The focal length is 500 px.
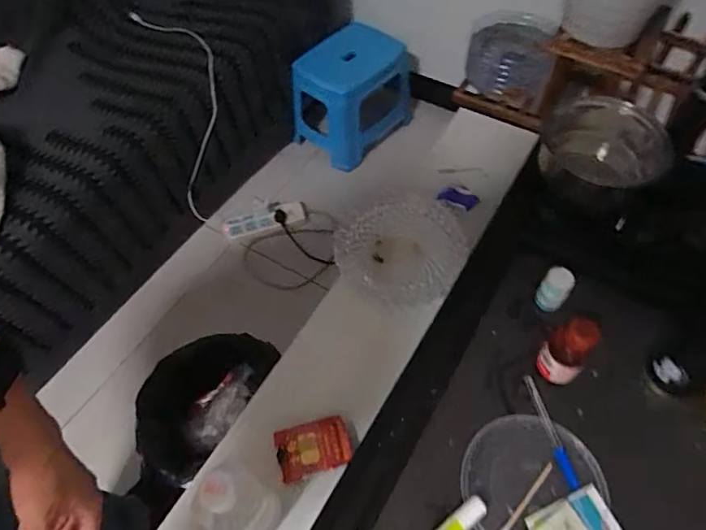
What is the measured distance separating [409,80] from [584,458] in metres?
1.316

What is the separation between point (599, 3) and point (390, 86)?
600 millimetres

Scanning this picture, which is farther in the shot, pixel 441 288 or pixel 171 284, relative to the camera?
pixel 171 284

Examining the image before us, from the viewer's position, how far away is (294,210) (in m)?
1.384

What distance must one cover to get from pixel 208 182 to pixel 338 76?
1.614 ft

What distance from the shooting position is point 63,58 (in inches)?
51.27

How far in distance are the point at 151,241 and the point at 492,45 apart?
0.997 m

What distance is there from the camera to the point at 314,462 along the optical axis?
0.559 meters

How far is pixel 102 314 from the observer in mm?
1239

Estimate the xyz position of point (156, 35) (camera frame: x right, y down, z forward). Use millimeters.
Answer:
(-520, -608, 1316)

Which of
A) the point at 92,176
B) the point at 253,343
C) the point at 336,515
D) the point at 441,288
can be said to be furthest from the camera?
the point at 92,176

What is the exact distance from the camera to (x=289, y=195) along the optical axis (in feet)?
5.115

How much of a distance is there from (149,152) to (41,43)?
19.78 inches

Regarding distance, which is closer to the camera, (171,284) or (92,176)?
(92,176)

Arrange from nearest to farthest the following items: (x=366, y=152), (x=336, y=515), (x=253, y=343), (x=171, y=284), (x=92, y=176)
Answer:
(x=336, y=515)
(x=253, y=343)
(x=92, y=176)
(x=171, y=284)
(x=366, y=152)

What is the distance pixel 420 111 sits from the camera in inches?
62.52

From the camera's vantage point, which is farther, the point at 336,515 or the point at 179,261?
the point at 179,261

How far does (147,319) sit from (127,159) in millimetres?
405

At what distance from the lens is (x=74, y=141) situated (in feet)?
3.570

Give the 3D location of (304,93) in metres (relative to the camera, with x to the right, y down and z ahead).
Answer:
(-0.141, -0.499, 1.438)

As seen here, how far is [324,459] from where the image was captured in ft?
1.840

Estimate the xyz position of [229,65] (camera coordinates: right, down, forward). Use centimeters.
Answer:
(-32.0, -51.7, 128.6)

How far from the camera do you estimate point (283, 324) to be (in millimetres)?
1275
